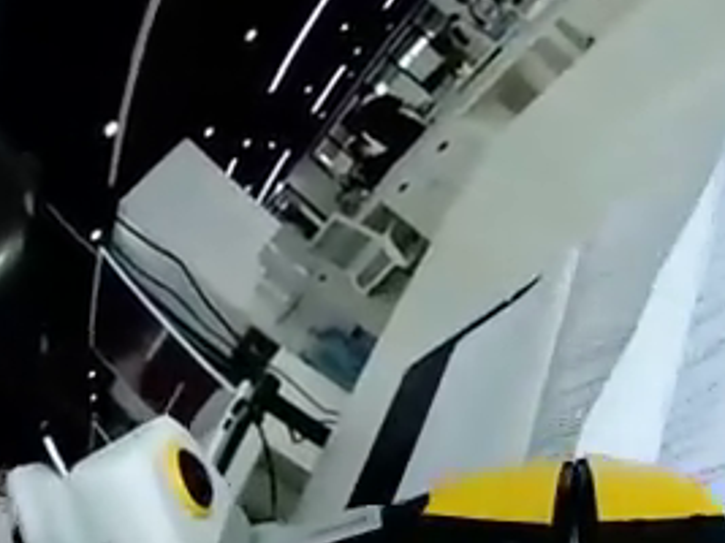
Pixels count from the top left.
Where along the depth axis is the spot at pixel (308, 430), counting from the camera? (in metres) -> Looking through the camera, the spot at pixel (308, 430) is about 0.87 m away.
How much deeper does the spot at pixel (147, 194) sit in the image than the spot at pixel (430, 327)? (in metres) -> From the camera, the spot at pixel (147, 194) is more distant than the spot at pixel (430, 327) by 4.02 m.
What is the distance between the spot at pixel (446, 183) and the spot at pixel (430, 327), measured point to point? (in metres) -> Taking depth into account, the spot at pixel (446, 183) and the spot at pixel (430, 327) are 2.20 m apart.
